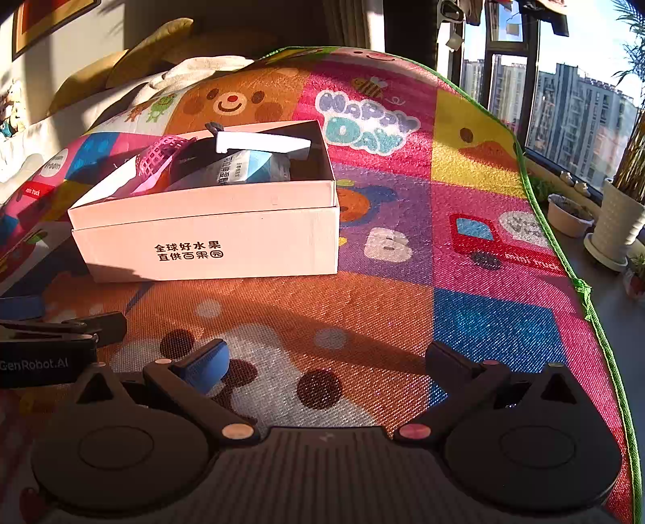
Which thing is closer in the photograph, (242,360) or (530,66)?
(242,360)

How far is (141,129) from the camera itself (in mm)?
370

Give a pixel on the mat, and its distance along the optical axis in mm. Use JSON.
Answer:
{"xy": [403, 169], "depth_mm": 350}

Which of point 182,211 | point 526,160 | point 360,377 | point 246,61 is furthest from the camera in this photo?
point 526,160

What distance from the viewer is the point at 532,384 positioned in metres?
0.067

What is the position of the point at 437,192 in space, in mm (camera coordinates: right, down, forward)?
(126, -91, 321)

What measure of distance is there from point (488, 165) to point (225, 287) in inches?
14.44

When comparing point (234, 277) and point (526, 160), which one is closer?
point (234, 277)

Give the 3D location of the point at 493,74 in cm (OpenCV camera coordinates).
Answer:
(166.8, -198.4, 219.3)

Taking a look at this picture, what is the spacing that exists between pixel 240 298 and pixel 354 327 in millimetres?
75

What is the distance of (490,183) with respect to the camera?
13.18 inches

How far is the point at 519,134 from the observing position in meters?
2.060

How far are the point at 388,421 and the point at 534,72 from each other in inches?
110.34

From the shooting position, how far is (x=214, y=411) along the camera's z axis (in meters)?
0.062

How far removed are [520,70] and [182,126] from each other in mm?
2895

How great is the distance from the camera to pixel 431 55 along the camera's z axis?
797 mm

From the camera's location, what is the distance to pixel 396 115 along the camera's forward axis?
14.78 inches

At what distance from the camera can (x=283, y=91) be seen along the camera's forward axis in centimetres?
37.0
